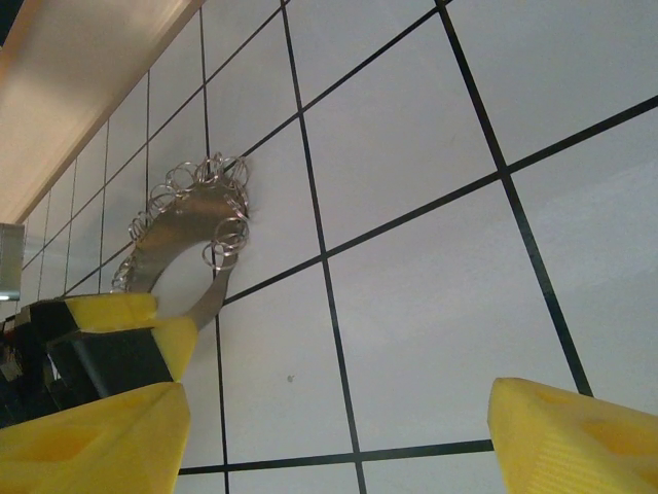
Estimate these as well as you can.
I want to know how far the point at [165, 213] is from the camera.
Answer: The distance between the lens and the point at [165, 213] is 13.9 inches.
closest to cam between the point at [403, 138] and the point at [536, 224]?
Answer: Of the point at [403, 138] and the point at [536, 224], the one in front from the camera's view is the point at [536, 224].
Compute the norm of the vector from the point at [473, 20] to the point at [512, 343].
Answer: Measured in 3D, the distance from the point at [473, 20] to the point at [512, 343] is 5.8 inches.
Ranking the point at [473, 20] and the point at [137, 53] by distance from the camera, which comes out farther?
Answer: Of the point at [473, 20] and the point at [137, 53], the more remote from the camera is the point at [137, 53].
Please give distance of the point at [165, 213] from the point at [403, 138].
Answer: The segment joining the point at [165, 213] and the point at [403, 138] has a length of 9.3 inches.
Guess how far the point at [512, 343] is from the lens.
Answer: The range from the camera to the point at [512, 343] is 6.0 inches.
